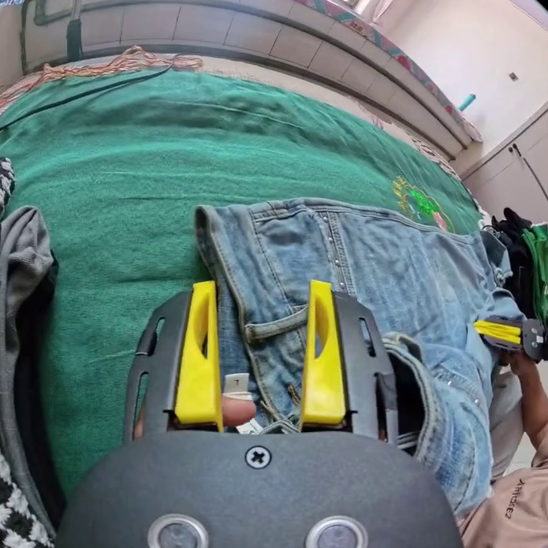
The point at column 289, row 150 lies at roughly 0.348 m from the camera.
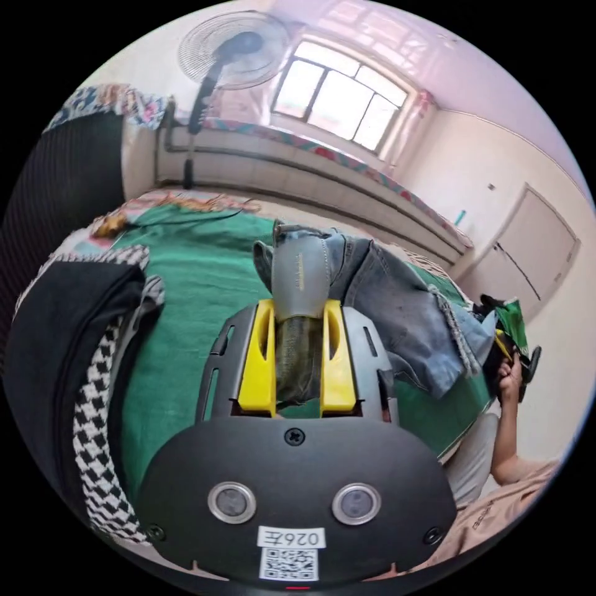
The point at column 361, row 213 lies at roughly 1.350 m from the camera.
